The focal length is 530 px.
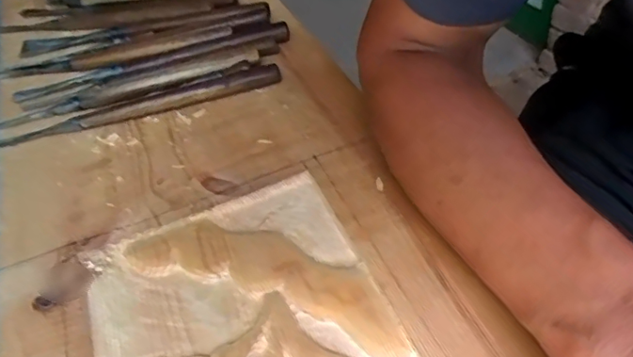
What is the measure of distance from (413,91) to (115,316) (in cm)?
22.6

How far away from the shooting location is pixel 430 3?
0.300 metres

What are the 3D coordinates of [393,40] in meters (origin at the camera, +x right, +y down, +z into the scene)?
(0.048, -0.086, 0.330)

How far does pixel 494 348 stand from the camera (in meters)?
0.276

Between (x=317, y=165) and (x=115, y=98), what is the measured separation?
7.98 inches

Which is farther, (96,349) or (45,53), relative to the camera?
(45,53)

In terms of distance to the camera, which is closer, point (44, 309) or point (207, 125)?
point (44, 309)

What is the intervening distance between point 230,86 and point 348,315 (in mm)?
238

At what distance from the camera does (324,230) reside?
1.166ft

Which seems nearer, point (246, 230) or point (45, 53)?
point (246, 230)

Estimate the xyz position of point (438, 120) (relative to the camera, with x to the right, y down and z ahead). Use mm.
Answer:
(68, -33, 297)

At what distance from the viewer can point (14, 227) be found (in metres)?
0.367

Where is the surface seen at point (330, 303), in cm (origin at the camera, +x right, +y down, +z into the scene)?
(0.8, 7.3, 30.7)

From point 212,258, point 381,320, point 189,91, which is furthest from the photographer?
point 189,91

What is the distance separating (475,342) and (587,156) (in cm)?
16.8

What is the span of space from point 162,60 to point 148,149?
11.3 cm

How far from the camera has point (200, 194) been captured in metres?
0.378

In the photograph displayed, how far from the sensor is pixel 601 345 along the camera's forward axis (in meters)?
0.211

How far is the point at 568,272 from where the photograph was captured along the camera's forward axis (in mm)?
233

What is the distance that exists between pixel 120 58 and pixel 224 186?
215 millimetres

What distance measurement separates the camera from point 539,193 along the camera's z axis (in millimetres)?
262

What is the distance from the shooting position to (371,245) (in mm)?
333

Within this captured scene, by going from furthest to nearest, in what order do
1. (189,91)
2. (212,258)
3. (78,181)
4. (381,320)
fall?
1. (189,91)
2. (78,181)
3. (212,258)
4. (381,320)
